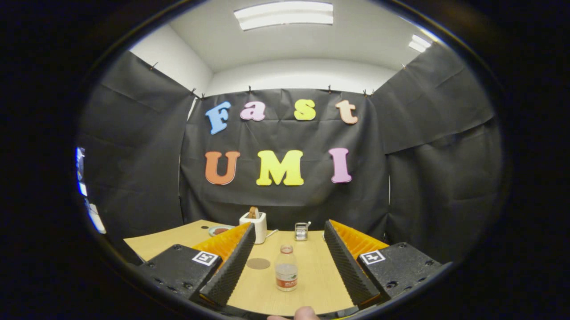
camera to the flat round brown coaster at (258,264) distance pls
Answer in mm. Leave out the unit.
459
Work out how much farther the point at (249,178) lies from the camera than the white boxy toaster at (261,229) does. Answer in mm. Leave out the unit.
410
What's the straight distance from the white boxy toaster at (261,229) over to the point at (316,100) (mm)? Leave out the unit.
1314
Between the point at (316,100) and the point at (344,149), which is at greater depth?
point at (316,100)
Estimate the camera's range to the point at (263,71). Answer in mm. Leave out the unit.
1744
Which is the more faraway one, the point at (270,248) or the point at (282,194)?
point at (282,194)
